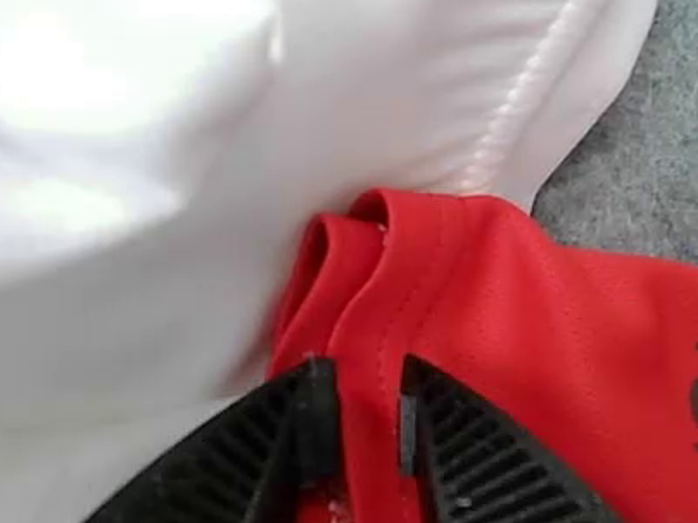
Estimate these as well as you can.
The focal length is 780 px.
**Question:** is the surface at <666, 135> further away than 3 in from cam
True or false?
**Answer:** true

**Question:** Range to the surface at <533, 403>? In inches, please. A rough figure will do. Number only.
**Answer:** 5

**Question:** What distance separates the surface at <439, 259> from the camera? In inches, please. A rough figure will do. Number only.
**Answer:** 5

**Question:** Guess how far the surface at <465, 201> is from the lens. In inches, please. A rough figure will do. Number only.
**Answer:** 5

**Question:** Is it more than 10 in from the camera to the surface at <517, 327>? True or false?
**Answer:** false

